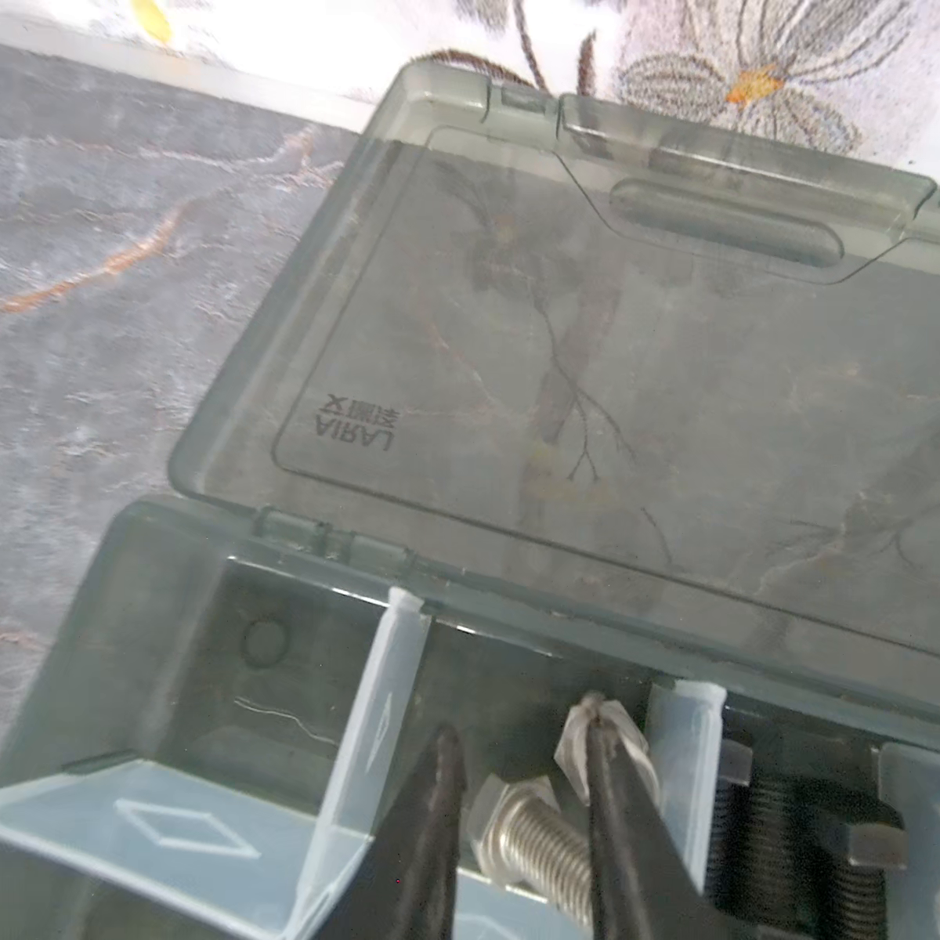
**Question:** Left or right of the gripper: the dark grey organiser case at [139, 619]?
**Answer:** left

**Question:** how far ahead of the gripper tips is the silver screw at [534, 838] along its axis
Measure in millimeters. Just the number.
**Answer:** 15

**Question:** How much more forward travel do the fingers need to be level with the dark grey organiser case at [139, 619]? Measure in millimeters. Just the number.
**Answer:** 50

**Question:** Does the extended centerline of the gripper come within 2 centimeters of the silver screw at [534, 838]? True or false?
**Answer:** false

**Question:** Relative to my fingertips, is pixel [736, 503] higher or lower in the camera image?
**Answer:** higher

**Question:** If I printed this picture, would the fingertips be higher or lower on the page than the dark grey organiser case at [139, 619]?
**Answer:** lower

